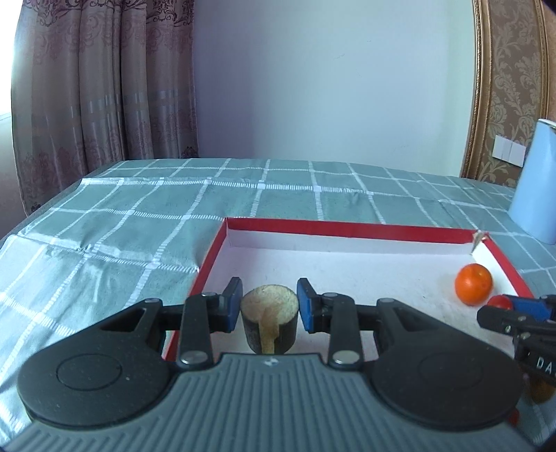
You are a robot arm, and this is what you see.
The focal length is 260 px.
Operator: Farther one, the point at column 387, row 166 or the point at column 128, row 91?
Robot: The point at column 387, row 166
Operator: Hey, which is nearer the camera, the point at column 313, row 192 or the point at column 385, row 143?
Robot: The point at column 313, row 192
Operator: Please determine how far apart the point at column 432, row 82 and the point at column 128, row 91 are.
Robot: 115.2 cm
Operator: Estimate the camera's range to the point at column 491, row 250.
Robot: 22.6 cm
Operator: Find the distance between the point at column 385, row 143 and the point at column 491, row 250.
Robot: 83.7 cm
